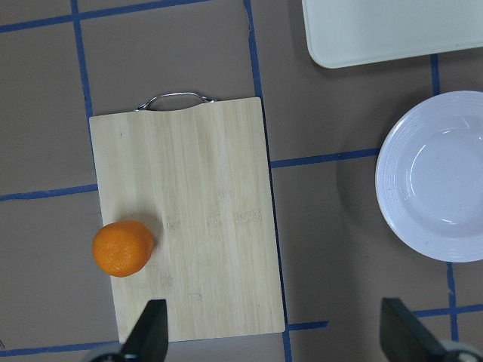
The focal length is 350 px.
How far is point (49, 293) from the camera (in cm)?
52.8
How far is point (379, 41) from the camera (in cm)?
47.3
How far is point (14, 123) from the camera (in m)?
0.510
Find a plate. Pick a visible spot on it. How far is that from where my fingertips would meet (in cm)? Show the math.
Where the fingertips would meet: pixel (270, 307), depth ~ 16.0 cm
Plate: pixel (430, 160), depth ~ 47.8 cm
Forward = object depth - fingertip depth = 47.8 - 16.0 = 31.8 cm
Right of the fingertips ~ 24.3 cm
Down from the fingertips ~ -8.8 cm
Total distance = sqrt(forward**2 + right**2 + down**2) = sqrt(31.8**2 + 24.3**2 + (-8.8)**2) = 41.0 cm
